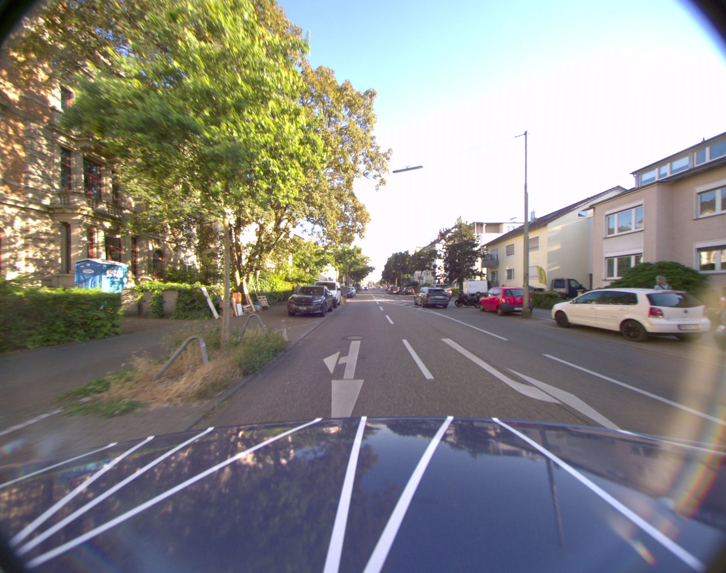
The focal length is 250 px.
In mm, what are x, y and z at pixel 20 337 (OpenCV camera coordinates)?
(-7168, 1005, 5308)

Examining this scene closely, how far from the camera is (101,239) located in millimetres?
12621

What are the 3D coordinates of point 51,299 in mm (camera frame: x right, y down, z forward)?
(-7327, 235, 5978)

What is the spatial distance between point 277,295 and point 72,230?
10.8m

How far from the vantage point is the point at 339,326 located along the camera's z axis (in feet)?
35.4

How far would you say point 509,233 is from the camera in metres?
37.1

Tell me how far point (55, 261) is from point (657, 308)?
73.1ft

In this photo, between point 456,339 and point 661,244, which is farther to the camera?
point 661,244

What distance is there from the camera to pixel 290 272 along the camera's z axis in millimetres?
26912

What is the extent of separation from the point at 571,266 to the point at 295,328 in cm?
2898

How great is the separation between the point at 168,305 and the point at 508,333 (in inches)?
537

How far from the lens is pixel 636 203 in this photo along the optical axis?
1663cm

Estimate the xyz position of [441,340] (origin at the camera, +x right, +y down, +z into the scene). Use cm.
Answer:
(227, 150, 752)

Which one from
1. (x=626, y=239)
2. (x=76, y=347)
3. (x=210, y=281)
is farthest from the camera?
(x=210, y=281)

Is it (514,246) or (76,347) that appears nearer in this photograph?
(76,347)

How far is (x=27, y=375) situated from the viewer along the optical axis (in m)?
4.59

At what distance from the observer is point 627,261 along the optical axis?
20381 millimetres

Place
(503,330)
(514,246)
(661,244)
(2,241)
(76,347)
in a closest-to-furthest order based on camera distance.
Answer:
(76,347) < (503,330) < (2,241) < (661,244) < (514,246)

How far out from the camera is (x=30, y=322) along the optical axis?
5.59 meters

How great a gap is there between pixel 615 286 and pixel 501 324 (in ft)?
32.6

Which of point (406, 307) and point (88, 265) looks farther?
point (406, 307)

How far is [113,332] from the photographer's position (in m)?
7.23

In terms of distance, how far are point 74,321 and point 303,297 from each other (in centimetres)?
780
